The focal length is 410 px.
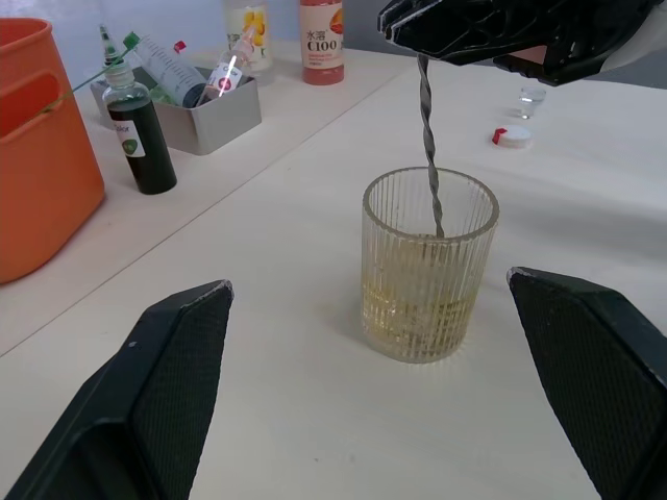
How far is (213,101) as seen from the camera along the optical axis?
440 millimetres

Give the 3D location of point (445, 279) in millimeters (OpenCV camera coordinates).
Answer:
(56, 15, 203)

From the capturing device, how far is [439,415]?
0.22m

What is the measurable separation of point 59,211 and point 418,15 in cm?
32.1

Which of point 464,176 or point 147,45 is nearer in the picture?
point 464,176

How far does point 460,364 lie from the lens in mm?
241

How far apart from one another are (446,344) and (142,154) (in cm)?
30.8

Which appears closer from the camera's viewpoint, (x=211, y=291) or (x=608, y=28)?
(x=211, y=291)

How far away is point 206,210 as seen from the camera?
37.6 centimetres

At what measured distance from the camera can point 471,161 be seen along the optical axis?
0.42 metres

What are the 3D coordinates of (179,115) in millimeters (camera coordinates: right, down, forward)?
(-163, -142, 432)

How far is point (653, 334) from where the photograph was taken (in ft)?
0.21

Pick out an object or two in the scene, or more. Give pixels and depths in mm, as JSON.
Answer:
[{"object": "long twisted metal spoon", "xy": [429, 145], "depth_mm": 216}, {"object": "small white cap", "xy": [512, 134], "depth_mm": 437}]

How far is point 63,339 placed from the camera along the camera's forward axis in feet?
0.88

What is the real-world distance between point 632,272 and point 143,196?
423 millimetres

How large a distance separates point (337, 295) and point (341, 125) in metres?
0.28

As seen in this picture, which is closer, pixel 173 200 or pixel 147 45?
pixel 173 200

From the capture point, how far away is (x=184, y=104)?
48.4 cm
